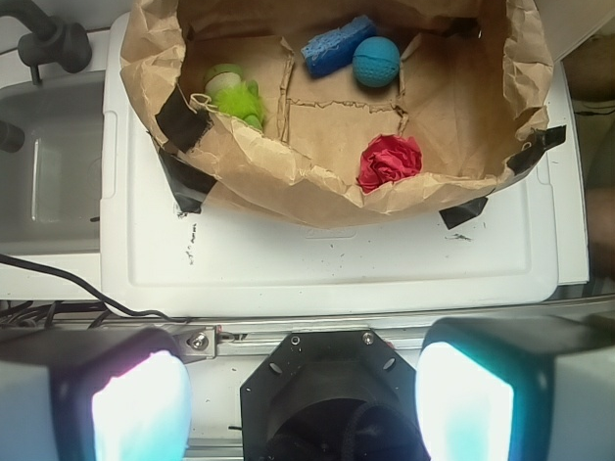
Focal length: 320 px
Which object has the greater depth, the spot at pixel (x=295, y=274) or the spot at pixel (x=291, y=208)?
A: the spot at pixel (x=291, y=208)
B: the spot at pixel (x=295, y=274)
B: the spot at pixel (x=295, y=274)
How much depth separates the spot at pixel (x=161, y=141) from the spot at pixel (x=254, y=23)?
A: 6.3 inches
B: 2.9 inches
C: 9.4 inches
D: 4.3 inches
D: 4.3 inches
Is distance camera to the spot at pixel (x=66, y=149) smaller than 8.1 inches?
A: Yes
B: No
B: No
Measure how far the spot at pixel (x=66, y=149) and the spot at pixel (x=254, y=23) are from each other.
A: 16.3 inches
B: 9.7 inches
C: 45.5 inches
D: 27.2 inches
B: 9.7 inches
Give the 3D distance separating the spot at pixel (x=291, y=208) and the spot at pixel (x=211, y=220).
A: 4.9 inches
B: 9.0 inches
A: 4.9 inches
